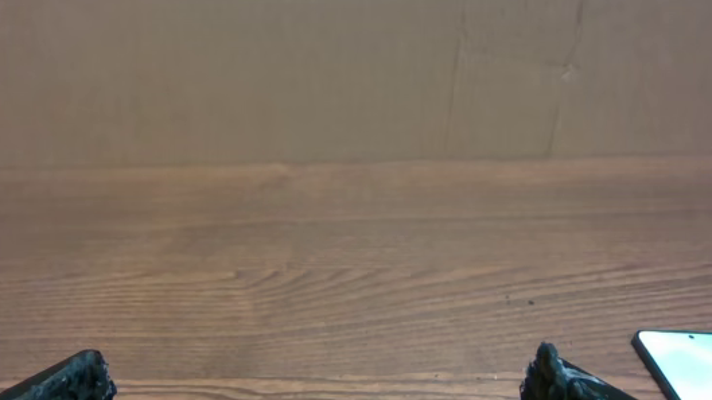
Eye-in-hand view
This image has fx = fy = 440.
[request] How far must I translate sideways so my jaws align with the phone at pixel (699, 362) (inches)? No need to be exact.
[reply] right: 10
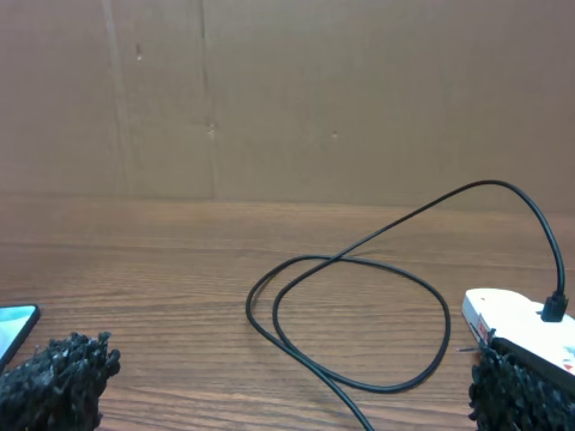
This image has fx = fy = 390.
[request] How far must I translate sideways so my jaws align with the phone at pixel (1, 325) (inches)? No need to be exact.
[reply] left: 11
